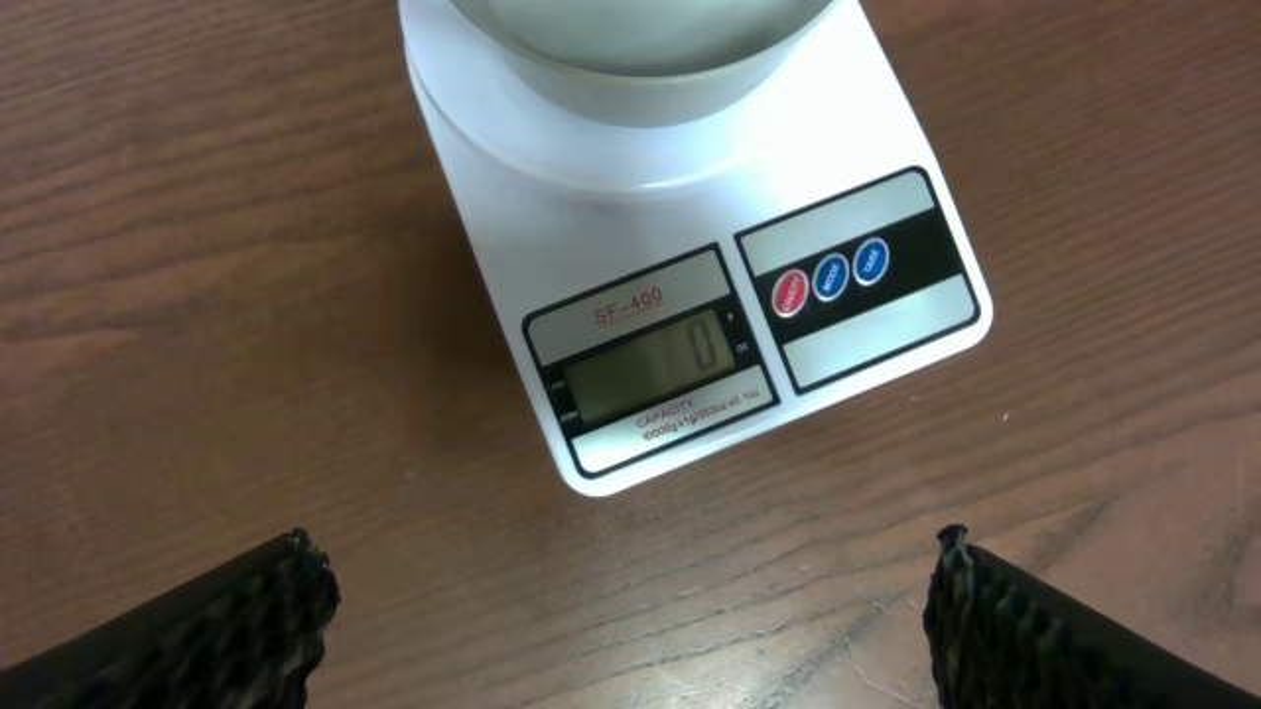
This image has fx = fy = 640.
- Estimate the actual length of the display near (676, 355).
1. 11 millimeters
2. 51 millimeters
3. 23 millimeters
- 2.
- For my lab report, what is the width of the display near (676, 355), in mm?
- 20 millimeters
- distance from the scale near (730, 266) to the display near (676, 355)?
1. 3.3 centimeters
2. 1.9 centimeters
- 1.
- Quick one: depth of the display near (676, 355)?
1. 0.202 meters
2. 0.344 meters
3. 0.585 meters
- 1.
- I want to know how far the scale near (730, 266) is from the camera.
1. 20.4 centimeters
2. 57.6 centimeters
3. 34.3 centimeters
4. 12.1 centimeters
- 1.
